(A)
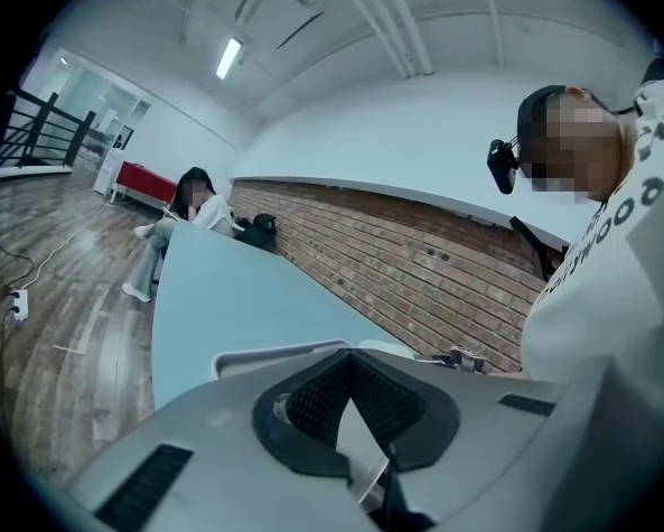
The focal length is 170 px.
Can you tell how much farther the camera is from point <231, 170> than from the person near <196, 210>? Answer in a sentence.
The difference in camera distance, point <231, 170> minus the person near <196, 210>, is 2326 millimeters.
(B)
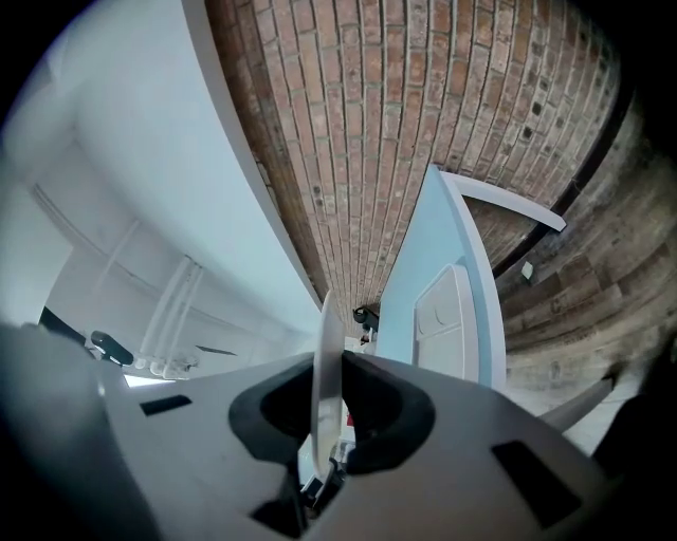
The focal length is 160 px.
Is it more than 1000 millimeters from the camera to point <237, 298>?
Yes.
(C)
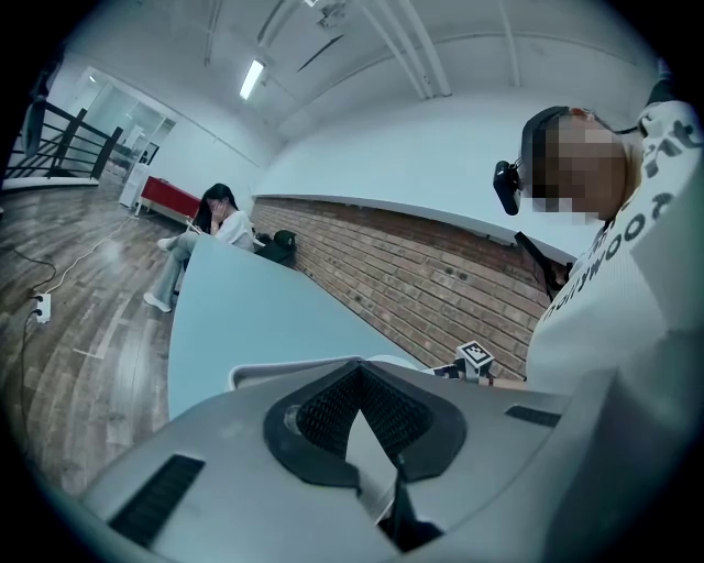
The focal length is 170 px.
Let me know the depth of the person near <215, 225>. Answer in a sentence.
From where the picture was taken, the person near <215, 225> is about 920 millimeters away.
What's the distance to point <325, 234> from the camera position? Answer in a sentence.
The depth of point <325, 234> is 1376 millimeters.
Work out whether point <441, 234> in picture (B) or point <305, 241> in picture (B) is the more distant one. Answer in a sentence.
Comparing point <305, 241> in picture (B) and point <441, 234> in picture (B), the more distant object is point <305, 241> in picture (B).
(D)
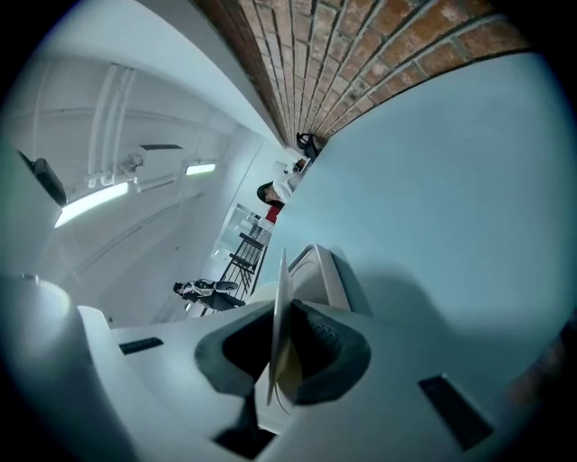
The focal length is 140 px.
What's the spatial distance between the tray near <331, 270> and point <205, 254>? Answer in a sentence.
The Euclidean distance from the tray near <331, 270> to point <205, 254> measures 5740 millimeters.
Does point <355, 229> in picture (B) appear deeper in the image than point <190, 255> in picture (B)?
No.
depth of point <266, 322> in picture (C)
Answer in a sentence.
Relative to the camera, point <266, 322> in picture (C) sits at a depth of 369 millimeters.
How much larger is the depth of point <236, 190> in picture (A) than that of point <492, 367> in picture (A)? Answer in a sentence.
Behind point <492, 367> in picture (A), at a greater camera distance, sits point <236, 190> in picture (A), by 2573 millimeters.
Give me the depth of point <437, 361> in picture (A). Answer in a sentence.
From the lens, point <437, 361> in picture (A) is about 287 millimeters away.
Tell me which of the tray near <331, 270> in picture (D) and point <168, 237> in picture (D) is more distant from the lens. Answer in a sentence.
Of the tray near <331, 270> in picture (D) and point <168, 237> in picture (D), the one with the larger depth is point <168, 237> in picture (D).
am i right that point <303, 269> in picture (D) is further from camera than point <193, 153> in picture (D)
No.
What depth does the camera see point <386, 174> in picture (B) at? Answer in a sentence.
The depth of point <386, 174> in picture (B) is 557 millimeters.
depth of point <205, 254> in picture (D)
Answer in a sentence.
Measured from the camera, point <205, 254> in picture (D) is 4827 millimeters away.
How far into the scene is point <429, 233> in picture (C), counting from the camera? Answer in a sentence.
Relative to the camera, point <429, 233> in picture (C) sits at a depth of 870 millimeters.
